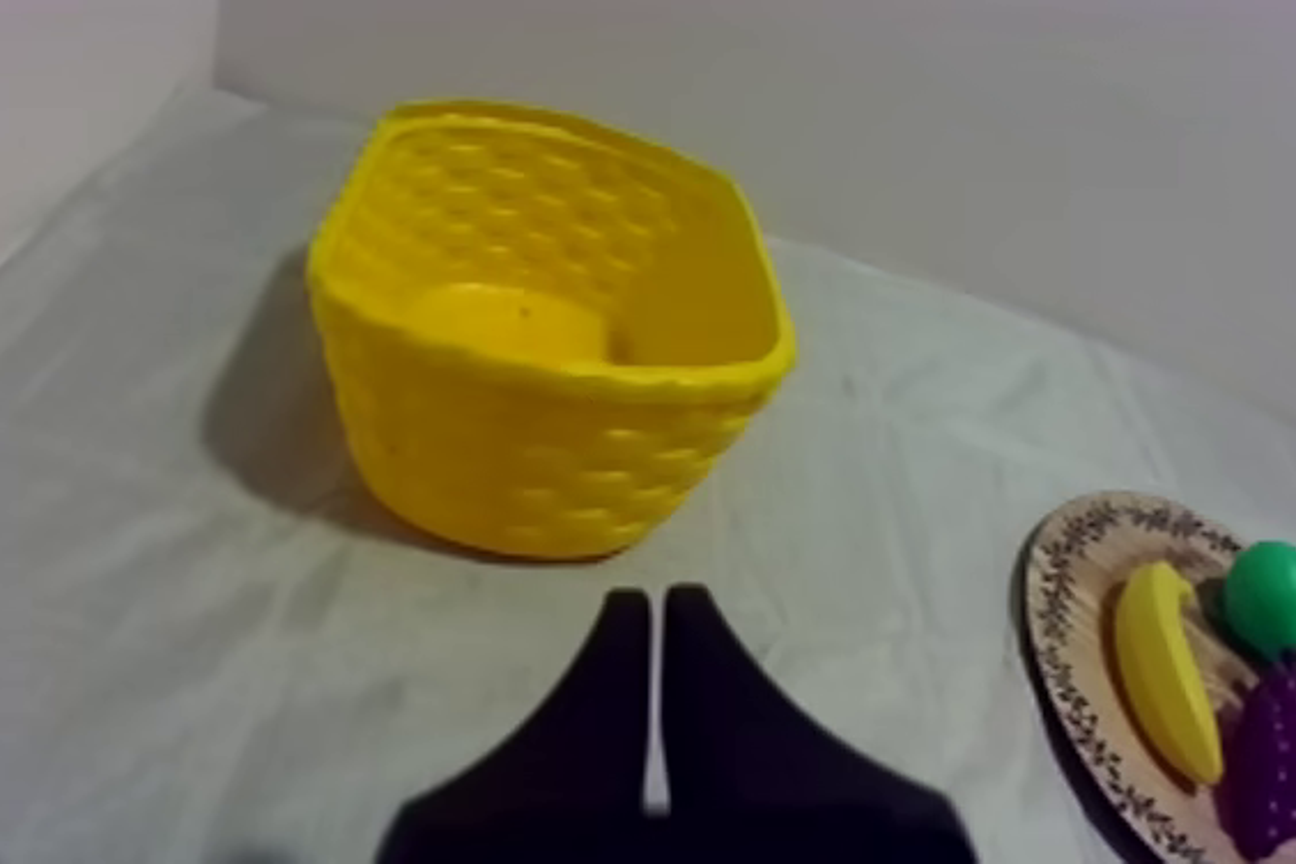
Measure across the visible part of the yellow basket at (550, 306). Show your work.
Physical size ≈ 17.7 cm
Edges: (320, 232), (738, 430)
Size in pixels = sqrt((738 - 320)^2 + (430 - 232)^2) = 463 px
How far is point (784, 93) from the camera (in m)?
0.63
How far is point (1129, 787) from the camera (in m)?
0.34
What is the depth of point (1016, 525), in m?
0.49
